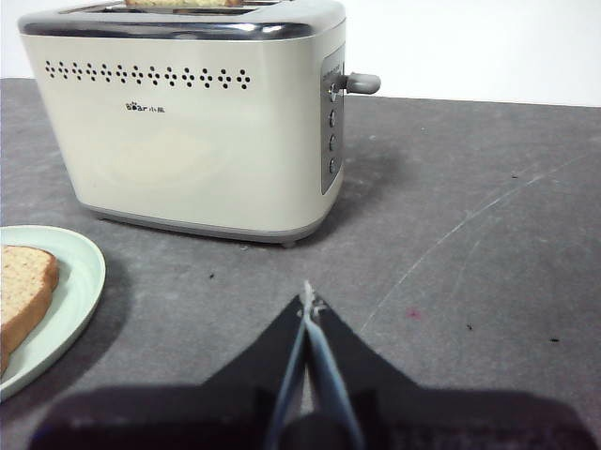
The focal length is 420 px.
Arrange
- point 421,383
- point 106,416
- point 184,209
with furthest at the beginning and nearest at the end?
1. point 184,209
2. point 421,383
3. point 106,416

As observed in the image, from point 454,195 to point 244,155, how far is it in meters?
0.237

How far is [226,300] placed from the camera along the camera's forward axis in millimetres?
312

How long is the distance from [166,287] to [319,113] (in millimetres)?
176

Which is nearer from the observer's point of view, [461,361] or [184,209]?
[461,361]

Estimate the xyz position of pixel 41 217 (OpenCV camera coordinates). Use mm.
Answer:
(-260, -6, 416)

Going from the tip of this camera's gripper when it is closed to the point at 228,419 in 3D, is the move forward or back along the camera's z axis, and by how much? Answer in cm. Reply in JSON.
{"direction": "back", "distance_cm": 8.1}

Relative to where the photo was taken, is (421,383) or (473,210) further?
(473,210)

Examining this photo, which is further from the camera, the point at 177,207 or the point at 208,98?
the point at 177,207

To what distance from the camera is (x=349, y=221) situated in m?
0.402

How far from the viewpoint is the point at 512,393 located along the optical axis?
0.194ft

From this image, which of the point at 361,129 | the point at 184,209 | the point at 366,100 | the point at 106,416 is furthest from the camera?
the point at 366,100

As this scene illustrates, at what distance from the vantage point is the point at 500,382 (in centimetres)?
25.1

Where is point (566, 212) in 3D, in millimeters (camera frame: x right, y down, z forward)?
(248, -11, 409)

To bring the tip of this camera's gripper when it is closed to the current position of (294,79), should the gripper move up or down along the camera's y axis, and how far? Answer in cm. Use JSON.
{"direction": "up", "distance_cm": 12.4}

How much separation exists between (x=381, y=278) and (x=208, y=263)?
14.2 centimetres

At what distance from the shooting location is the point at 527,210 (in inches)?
16.28

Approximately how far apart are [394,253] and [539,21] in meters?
0.497

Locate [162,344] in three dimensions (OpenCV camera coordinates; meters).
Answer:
(-0.095, 0.079, 0.278)

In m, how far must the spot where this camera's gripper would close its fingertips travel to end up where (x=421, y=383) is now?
0.151

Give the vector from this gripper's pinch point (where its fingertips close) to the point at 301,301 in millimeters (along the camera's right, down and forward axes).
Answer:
(-2, -3, -10)

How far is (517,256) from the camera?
35.2 cm

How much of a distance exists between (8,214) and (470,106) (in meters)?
0.643

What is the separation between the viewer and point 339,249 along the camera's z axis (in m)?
0.364

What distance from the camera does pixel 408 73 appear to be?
70.9 centimetres

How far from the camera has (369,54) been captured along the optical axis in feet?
2.315

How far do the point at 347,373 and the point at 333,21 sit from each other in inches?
11.45
